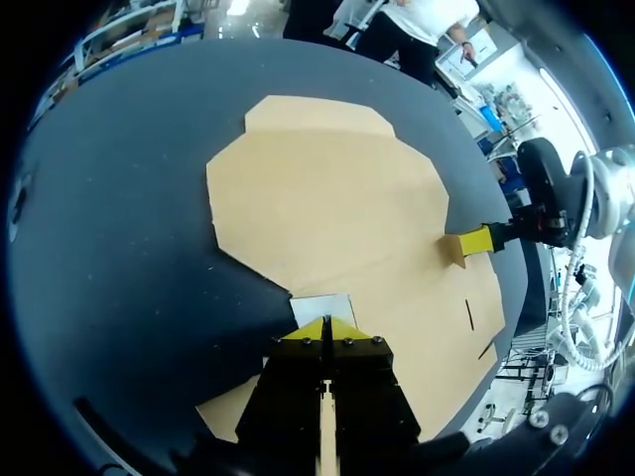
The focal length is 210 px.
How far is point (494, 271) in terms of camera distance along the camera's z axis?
0.27 meters

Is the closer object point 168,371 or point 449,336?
point 168,371

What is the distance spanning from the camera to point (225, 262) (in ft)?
0.40

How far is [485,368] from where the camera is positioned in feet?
0.66

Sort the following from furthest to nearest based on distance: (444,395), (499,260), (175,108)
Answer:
1. (499,260)
2. (444,395)
3. (175,108)

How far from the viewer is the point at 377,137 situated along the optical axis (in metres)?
0.22

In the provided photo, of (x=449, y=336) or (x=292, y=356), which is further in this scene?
(x=449, y=336)

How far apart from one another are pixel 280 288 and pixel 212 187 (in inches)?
3.34

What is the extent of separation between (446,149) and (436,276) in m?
0.27

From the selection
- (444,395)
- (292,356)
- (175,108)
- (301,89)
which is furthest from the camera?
(301,89)

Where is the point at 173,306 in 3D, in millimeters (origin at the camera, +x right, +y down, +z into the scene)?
(-94, 38, 98)

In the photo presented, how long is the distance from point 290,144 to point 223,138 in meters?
0.06

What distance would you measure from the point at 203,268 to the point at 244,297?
32 millimetres

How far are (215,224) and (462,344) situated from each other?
0.913 ft

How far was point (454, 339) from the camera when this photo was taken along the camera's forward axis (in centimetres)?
18.5

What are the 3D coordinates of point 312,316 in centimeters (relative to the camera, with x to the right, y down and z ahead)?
(-1.0, 4.7, 13.2)

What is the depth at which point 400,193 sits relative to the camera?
0.20 metres

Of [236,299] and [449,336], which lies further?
[449,336]

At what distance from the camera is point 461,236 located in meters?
0.18

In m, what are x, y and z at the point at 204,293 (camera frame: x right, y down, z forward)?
(-0.074, 0.029, 0.110)

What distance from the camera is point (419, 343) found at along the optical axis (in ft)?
0.54

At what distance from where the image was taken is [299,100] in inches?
7.45

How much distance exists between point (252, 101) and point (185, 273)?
17.3 centimetres
